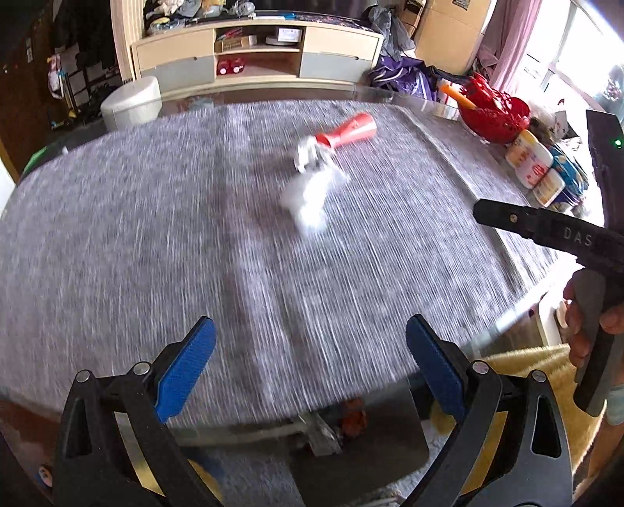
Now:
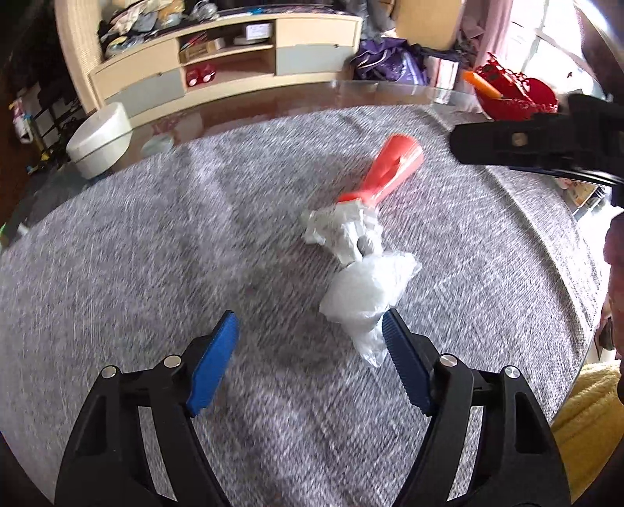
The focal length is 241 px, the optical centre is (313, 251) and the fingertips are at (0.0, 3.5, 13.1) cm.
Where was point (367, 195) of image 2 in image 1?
[330, 138]
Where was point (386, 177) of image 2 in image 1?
[344, 131]
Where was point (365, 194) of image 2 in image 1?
[329, 138]
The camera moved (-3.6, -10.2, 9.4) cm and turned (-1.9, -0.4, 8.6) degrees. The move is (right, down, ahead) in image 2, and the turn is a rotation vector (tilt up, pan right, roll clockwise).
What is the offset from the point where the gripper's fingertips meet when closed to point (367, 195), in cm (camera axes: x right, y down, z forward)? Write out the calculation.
Match in image 1: (330, 138)
Lens distortion: too large to triangulate
Depth by eye ≈ 15.2 cm
Right of the camera ≈ 3.6 cm
Down from the camera ≈ -3.7 cm
Offset = (right, down, depth) − fingertips = (3.6, -3.7, 15.2) − (0.0, 3.5, 13.1) = (3.6, -7.2, 2.1) cm
Would the fingertips close on that exact spot? no
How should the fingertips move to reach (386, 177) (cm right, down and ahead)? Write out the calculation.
Match in image 1: (344, 131)
Lens distortion: too large to triangulate
Depth by eye ≈ 15.9 cm
Right of the camera ≈ 5.2 cm
Down from the camera ≈ -5.2 cm
Offset = (right, down, depth) − fingertips = (5.2, -5.2, 15.9) − (0.0, 3.5, 13.1) = (5.2, -8.7, 2.8) cm
Would the fingertips close on that exact spot? no
